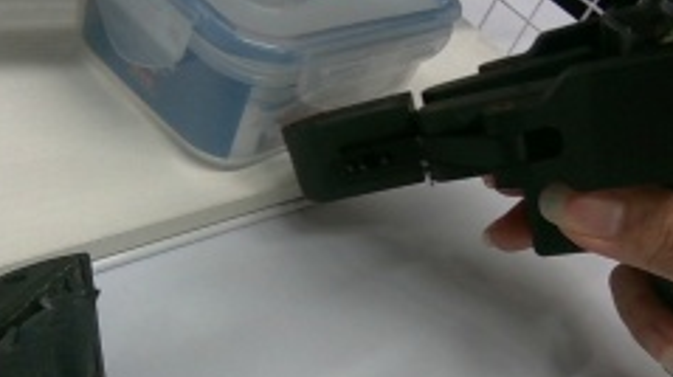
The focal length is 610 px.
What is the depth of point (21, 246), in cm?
15.6
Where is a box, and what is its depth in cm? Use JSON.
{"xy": [257, 21], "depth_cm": 17.2}
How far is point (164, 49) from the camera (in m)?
0.18
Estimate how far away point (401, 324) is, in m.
0.21
